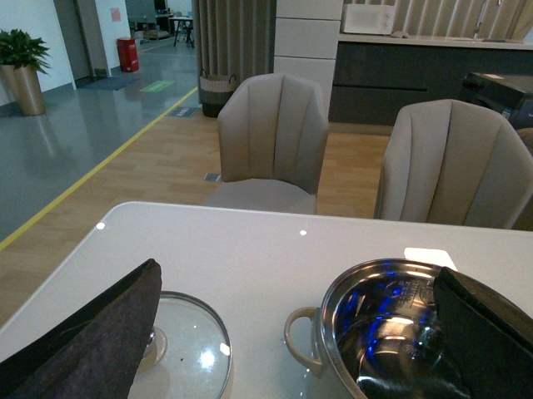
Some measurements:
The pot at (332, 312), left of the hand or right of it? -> Right, no doubt.
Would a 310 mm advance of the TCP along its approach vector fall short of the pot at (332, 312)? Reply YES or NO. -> NO
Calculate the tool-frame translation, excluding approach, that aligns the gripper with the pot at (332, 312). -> It's 66 mm to the right and 222 mm down.
